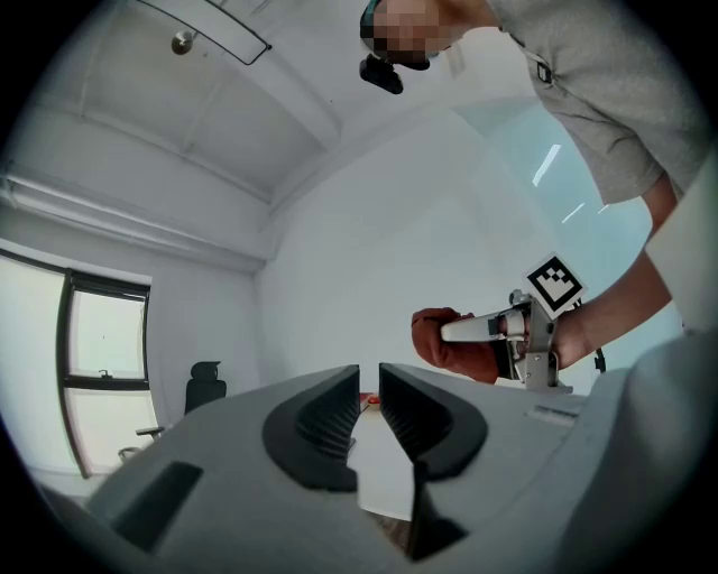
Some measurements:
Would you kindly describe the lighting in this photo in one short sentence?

The room is evenly and fairly brightly lit, with daylight showing at the window on the left.

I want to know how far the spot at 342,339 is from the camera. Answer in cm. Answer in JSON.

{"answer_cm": 108.5}

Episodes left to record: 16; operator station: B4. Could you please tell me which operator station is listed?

Station B4

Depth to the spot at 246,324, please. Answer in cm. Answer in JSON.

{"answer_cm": 165.5}

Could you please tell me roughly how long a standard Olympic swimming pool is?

50 metres

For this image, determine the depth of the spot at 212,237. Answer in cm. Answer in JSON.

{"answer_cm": 115.1}

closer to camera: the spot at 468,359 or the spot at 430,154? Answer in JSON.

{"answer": "spot at 468,359"}

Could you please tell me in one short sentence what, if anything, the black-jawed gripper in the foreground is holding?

It does not appear to be holding anything.

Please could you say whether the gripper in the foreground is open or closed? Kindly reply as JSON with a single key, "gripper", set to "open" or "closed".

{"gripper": "open"}

